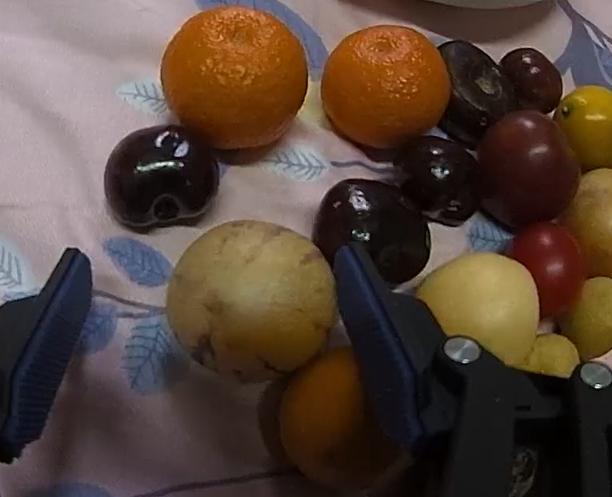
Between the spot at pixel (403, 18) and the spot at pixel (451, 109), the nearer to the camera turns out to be the spot at pixel (451, 109).
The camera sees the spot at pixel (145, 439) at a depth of 12 cm.
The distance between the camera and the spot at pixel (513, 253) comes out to 15 cm.
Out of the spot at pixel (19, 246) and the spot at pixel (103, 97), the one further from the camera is the spot at pixel (103, 97).
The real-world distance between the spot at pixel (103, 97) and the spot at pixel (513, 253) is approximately 15 cm.
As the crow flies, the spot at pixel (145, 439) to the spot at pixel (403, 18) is 19 cm.
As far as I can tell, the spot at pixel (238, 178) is 15 cm from the camera.
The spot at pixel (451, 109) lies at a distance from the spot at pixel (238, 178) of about 8 cm.
